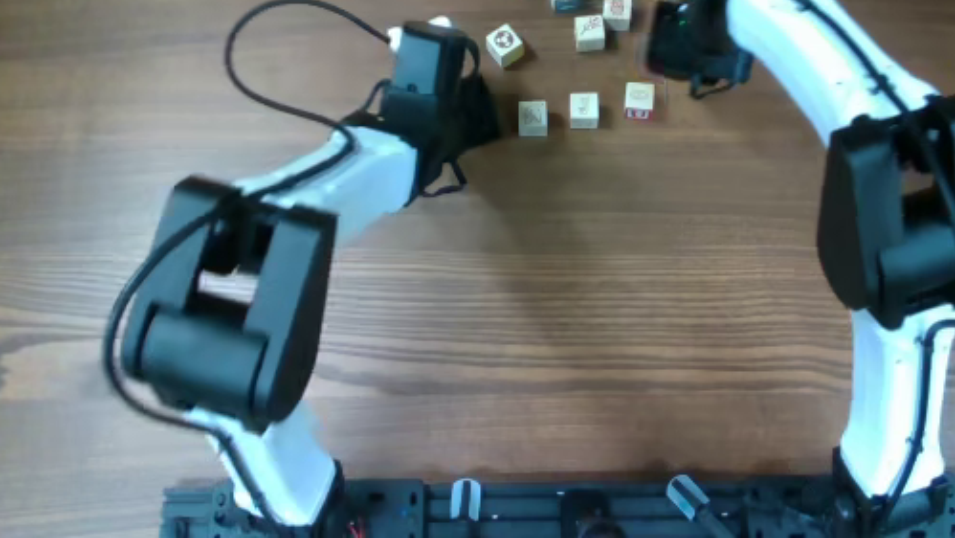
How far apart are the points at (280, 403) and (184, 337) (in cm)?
6.3
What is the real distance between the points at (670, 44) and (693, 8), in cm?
14.7
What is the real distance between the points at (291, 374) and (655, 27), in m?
0.50
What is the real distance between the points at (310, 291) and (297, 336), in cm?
2.5
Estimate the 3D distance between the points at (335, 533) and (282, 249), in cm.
33.8
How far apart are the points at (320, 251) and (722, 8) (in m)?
0.36
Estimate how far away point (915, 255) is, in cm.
52.7
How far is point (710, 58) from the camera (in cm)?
80.3
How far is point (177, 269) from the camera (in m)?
0.48
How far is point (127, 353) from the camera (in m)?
0.48
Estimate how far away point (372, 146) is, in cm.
63.6
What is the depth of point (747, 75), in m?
0.84
